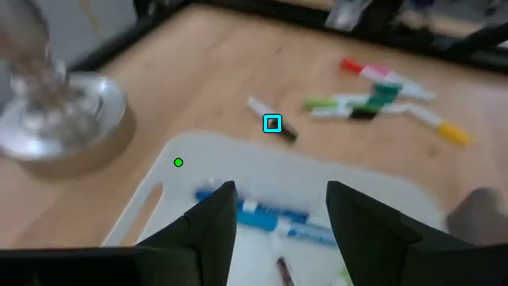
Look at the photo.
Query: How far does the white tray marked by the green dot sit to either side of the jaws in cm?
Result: 7.2cm to the left.
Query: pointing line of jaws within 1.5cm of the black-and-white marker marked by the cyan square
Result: No.
